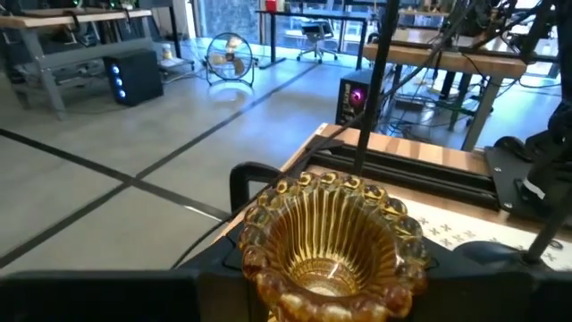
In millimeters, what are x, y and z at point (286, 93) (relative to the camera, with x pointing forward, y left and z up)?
(3490, 21, 850)

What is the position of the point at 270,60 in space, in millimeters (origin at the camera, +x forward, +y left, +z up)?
(4662, 287, 1672)

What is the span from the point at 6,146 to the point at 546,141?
3.245 metres

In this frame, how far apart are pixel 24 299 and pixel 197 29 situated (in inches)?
193.91

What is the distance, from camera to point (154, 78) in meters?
3.137

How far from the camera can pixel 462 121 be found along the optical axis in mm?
2583

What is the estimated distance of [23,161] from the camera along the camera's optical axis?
83.18 inches

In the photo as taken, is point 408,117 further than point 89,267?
Yes

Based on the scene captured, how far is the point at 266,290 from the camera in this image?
63 millimetres

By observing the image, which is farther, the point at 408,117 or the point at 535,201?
the point at 408,117

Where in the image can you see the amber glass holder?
[326,237]

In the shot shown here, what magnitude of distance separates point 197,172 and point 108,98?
2051 millimetres

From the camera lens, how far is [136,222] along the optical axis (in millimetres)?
1597

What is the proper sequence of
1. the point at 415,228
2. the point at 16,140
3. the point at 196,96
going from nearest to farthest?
the point at 415,228 → the point at 16,140 → the point at 196,96

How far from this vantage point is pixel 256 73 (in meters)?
4.230

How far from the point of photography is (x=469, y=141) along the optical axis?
161.8 centimetres

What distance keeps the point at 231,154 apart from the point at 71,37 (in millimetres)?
1920

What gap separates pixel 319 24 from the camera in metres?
4.054
